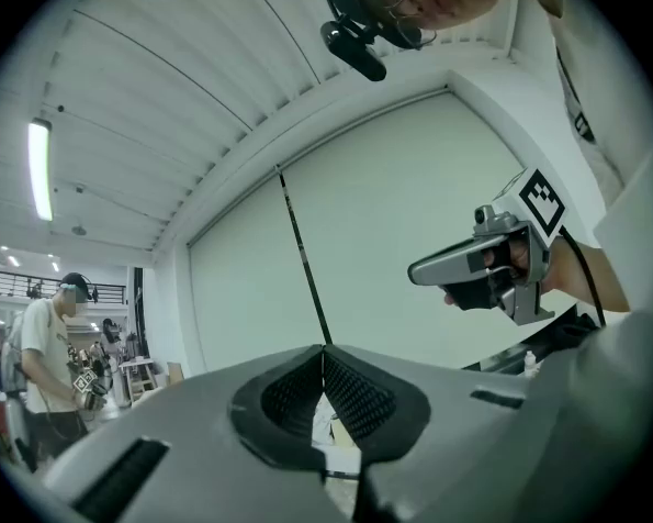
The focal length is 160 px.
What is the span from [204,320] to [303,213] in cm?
169.5

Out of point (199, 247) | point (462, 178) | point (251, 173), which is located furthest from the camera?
point (199, 247)

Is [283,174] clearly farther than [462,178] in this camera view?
Yes

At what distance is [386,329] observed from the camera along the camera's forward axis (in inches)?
36.85

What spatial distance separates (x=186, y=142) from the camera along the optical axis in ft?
3.316

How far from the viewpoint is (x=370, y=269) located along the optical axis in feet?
3.354

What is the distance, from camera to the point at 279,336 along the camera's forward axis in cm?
118.7

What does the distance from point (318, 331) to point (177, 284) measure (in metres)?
1.939

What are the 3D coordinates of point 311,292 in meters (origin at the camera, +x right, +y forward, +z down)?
(-0.107, 1.139, 0.219)

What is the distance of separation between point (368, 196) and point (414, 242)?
1.435 feet

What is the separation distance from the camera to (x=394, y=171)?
1.036 meters

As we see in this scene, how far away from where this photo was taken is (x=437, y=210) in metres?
0.909

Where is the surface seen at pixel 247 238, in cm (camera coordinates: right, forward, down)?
(-74.1, 145.3, -21.4)

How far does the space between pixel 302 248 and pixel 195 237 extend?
67.96 inches

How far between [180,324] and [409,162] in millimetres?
2803

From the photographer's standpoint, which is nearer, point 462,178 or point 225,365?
point 462,178

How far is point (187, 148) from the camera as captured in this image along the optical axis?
3.524ft

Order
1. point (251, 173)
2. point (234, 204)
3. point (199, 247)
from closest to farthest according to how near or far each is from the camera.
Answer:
point (251, 173) < point (234, 204) < point (199, 247)

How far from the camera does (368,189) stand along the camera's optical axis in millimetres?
1091

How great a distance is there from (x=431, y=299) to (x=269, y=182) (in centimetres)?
161.5

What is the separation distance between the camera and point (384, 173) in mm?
1062

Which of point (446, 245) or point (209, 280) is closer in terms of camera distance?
point (446, 245)

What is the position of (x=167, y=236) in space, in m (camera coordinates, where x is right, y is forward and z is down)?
(-2.223, 1.749, -0.357)
